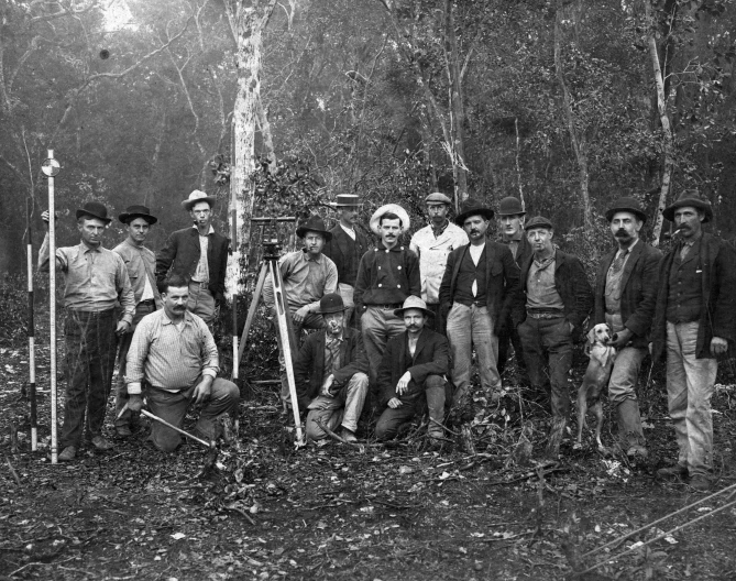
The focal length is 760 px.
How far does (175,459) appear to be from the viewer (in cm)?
631

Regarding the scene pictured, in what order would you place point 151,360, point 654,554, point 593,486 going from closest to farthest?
point 654,554 → point 593,486 → point 151,360

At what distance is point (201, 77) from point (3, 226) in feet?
36.2

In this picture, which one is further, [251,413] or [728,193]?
[728,193]

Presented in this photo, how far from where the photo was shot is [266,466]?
233 inches

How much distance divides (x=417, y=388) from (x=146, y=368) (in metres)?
2.36

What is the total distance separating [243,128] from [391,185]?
7.77 ft

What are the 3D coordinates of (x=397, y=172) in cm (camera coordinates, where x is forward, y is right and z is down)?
(1127, 44, -175)

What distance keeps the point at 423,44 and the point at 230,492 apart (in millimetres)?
10995

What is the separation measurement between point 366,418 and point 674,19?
28.0ft

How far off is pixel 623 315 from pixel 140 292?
14.7ft

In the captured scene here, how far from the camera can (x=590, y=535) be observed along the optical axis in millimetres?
4632

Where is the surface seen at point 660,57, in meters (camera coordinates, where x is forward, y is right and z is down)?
(15.91, 6.15, -4.89)

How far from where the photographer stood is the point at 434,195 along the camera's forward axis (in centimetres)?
747

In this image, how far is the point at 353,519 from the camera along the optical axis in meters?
5.00

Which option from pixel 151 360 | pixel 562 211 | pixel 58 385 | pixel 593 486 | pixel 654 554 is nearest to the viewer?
pixel 654 554

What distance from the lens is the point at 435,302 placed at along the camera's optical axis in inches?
297

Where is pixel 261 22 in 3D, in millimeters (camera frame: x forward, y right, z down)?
(11909, -1666, -4184)

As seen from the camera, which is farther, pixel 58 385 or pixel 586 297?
pixel 58 385

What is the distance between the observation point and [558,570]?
4.23m

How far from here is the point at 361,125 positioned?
14.1 metres

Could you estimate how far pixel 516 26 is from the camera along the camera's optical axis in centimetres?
1525

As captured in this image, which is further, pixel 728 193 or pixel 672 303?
pixel 728 193
